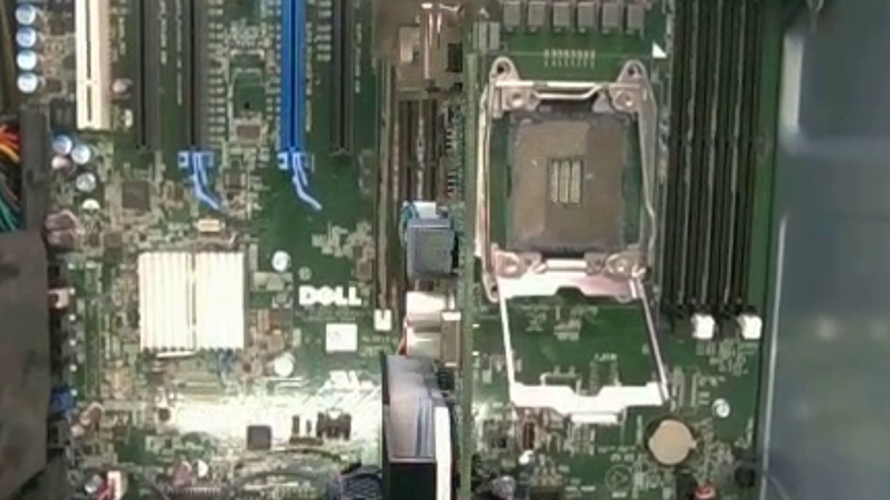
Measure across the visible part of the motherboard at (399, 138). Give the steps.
True size ≈ 30.4 cm
Endpoints: (50, 138), (773, 138)
Size in pixels = 773 - 50 = 723 px
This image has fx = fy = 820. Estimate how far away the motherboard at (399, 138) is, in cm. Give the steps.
Distance = focal length * true size / size in pixels = 820 * 30.4 / 723 = 34.5 cm
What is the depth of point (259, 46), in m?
0.338
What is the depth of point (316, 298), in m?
0.349
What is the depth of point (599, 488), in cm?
36.2
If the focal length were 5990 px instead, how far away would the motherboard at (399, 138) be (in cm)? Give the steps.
Distance = focal length * true size / size in pixels = 5990 * 30.4 / 723 = 251.9 cm
